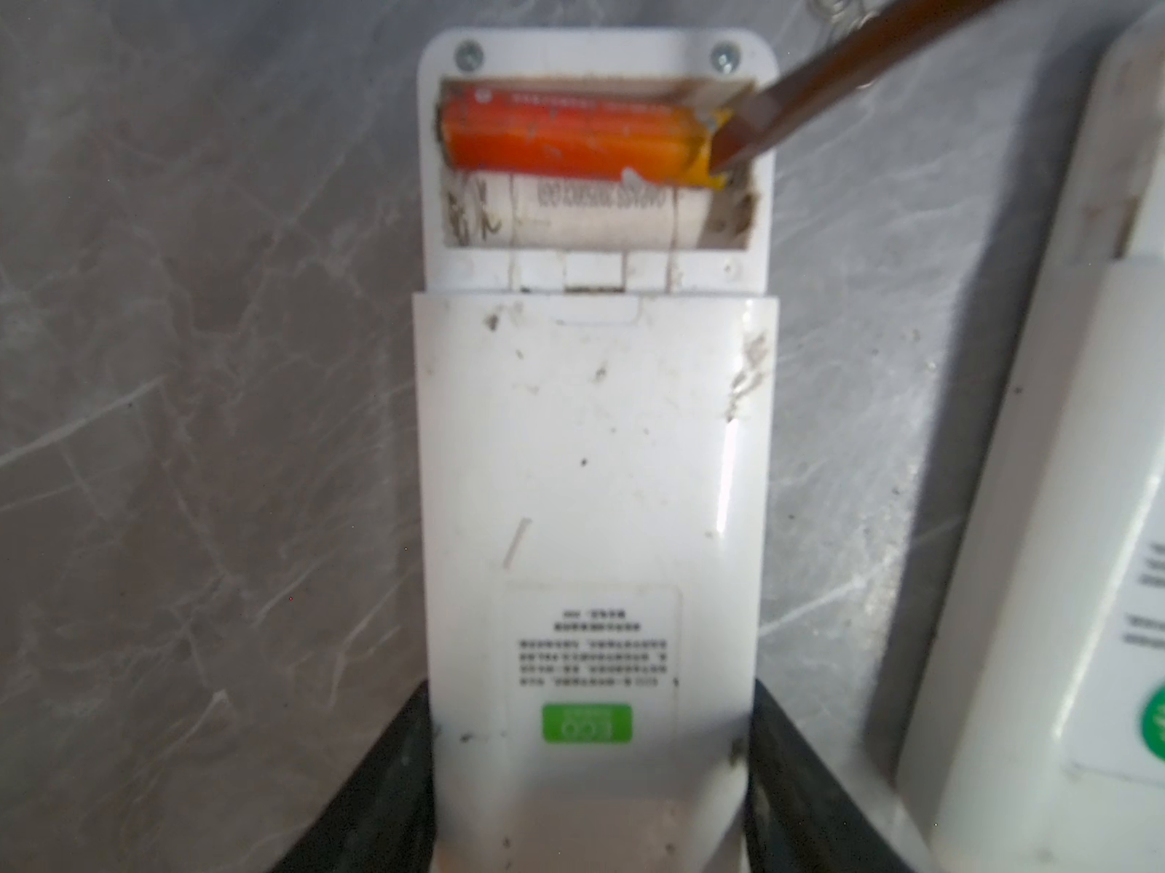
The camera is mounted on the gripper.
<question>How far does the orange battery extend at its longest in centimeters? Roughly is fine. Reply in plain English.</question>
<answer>A ruler laid along the orange battery would read about 4 cm.</answer>
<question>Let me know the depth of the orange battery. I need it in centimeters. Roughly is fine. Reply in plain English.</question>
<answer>The orange battery lies at roughly 7 cm from the camera.</answer>
